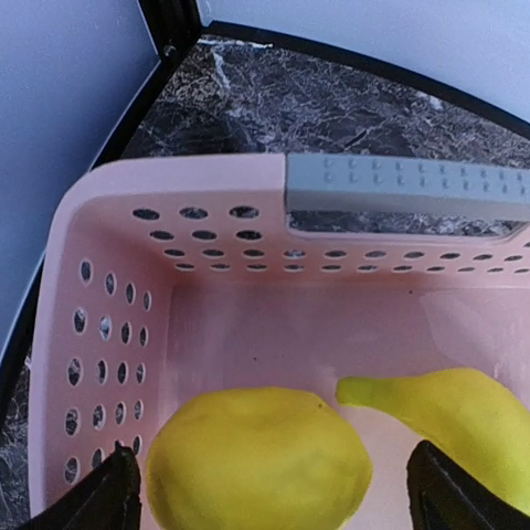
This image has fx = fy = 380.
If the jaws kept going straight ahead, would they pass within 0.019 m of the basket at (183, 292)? No
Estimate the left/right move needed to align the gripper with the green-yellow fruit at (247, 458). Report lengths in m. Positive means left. 0.007
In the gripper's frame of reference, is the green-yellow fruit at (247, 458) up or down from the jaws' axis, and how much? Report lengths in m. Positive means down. -0.002
